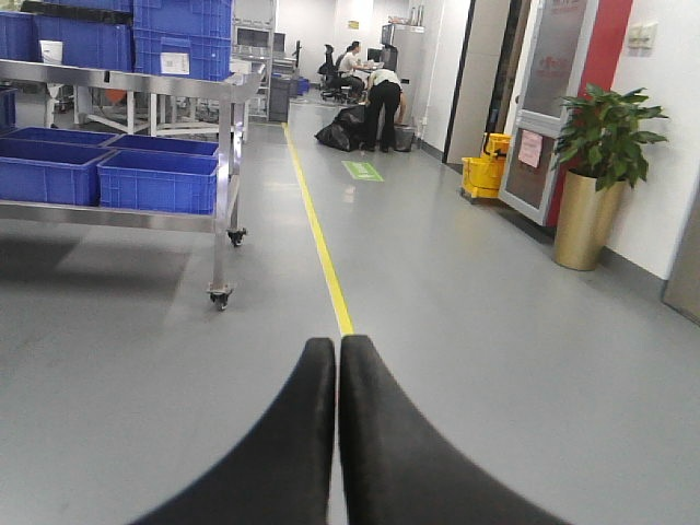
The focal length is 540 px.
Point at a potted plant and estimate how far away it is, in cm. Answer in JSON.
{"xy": [602, 139], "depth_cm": 283.7}
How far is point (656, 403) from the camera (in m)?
1.910
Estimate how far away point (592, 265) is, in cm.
309.7
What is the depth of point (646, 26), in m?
2.984
